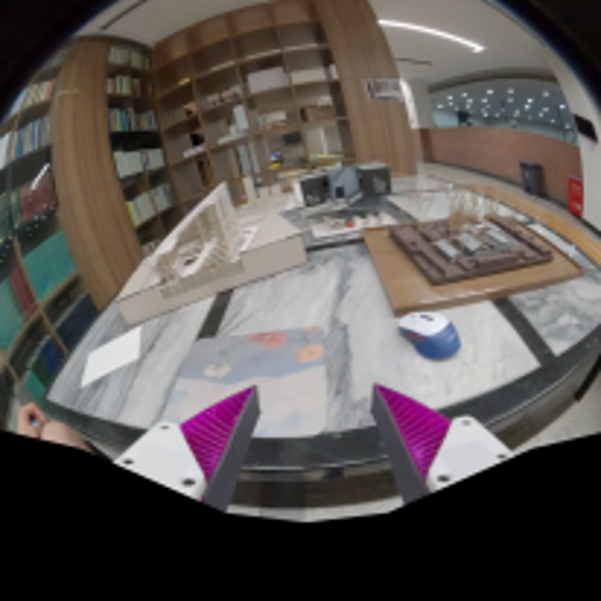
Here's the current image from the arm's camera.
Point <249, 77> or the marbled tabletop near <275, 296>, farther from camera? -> Point <249, 77>
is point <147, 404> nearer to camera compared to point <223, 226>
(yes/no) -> Yes
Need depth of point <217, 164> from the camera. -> 269.5 cm
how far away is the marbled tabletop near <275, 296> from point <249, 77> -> 310.7 cm
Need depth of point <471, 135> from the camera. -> 429.9 cm
